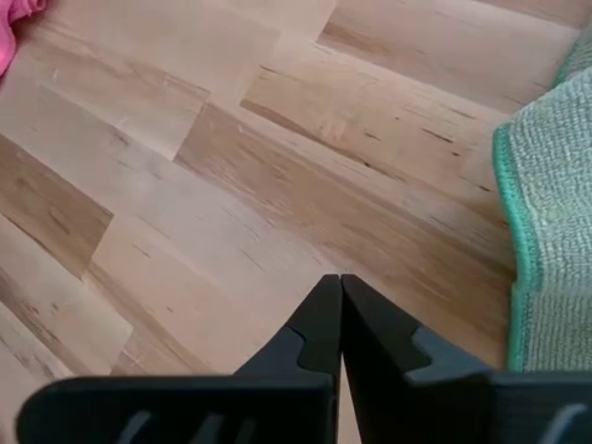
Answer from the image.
<question>What distance is the spot at column 376, row 20 from the camera at in cm?</question>
<answer>19.9 centimetres</answer>
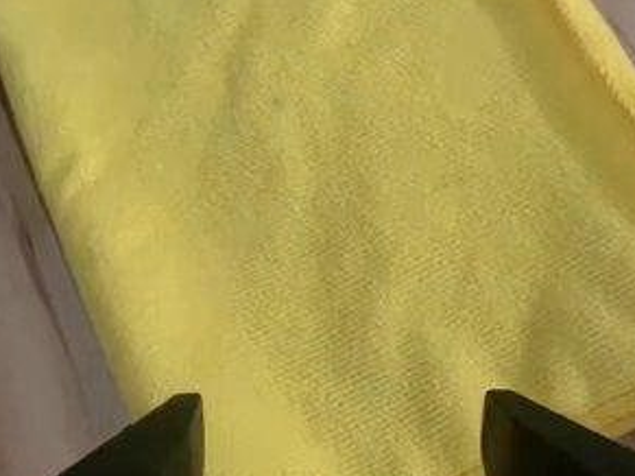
<question>What distance is the spot at column 559, row 60 from the camera at in cm?</question>
<answer>24.3 centimetres</answer>
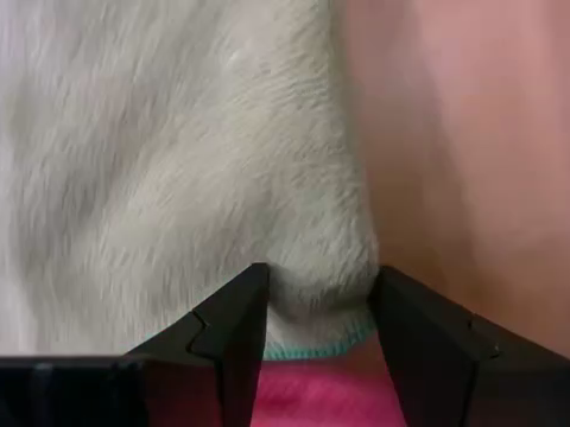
<question>What distance is the spot at column 120, row 256 from the camera at in cm?</question>
<answer>12.1 centimetres</answer>
